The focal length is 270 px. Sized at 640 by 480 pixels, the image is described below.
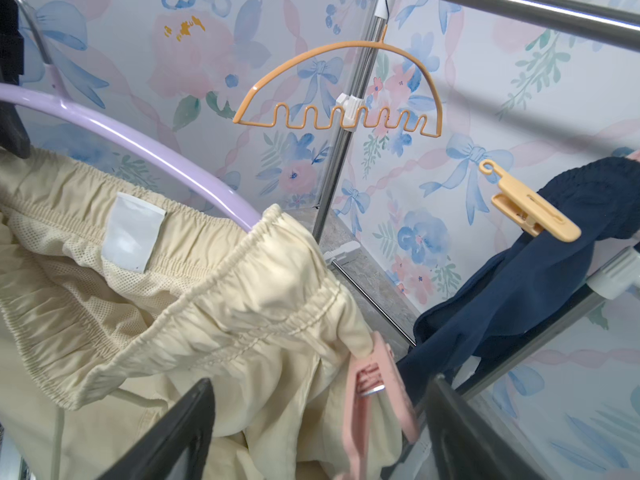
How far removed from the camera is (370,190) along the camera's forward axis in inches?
33.03

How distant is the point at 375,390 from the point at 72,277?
0.220 m

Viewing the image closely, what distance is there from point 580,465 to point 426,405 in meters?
0.686

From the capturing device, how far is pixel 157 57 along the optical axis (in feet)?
1.738

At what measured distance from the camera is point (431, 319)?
29.9 cm

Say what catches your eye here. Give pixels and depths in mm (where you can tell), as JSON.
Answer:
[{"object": "cream shorts", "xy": [209, 300], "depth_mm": 116}, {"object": "lilac hanger", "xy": [126, 128]}, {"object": "pink clothespin", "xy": [375, 390], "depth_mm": 107}]

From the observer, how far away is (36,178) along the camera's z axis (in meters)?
0.174

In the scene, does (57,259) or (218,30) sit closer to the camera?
(57,259)

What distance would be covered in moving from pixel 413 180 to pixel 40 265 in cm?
69.6

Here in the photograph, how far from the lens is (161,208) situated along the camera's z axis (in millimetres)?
174

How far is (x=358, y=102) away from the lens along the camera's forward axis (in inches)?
17.20

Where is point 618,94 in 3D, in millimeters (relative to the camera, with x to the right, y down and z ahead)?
(452, -205, 395)

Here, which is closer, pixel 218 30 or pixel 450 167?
pixel 218 30

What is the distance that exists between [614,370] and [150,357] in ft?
2.182

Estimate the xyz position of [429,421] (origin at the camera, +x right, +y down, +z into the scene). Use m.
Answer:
(0.037, 0.058, 0.090)

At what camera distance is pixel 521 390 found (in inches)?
21.76

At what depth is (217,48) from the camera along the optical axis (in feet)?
1.866

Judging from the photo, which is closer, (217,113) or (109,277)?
(109,277)
